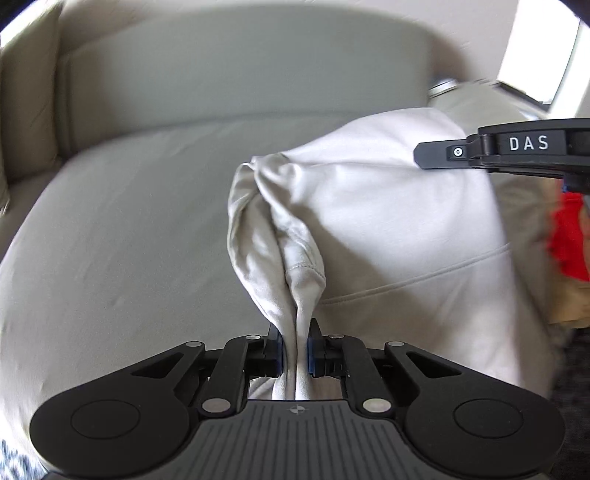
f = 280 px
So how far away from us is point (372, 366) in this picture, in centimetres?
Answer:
7.4 cm
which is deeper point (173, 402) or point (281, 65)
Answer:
point (281, 65)
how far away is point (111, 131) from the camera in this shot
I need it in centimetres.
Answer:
46.1 cm
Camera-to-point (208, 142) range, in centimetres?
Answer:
41.2 cm
